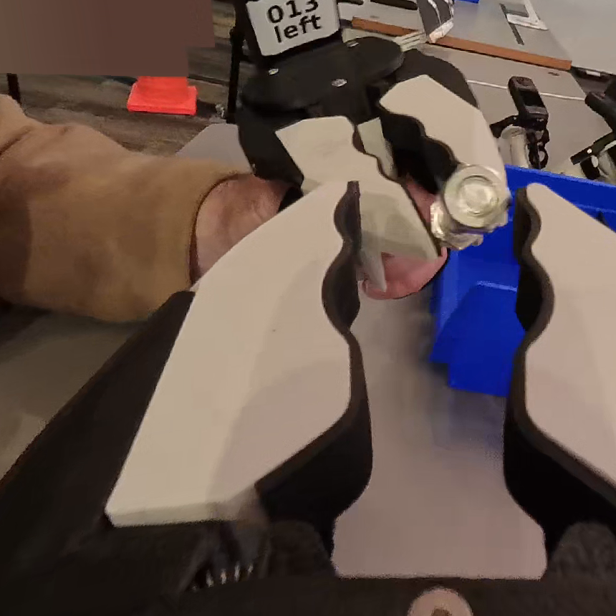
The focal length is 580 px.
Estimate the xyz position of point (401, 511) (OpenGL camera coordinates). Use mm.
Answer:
(57, -112, -340)

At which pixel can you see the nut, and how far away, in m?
[447, 231], 0.159 m

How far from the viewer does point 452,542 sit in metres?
0.325

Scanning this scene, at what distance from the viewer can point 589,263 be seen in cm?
9.2

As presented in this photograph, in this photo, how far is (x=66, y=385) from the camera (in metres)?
0.407

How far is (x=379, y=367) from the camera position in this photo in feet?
1.408

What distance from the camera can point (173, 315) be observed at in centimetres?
9.7

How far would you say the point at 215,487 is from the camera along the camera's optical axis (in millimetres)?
73

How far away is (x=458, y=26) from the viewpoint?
193.6 cm

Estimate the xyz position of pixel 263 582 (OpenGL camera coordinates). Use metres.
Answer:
(-0.003, -0.025, -0.060)

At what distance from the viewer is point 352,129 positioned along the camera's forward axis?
0.211 m
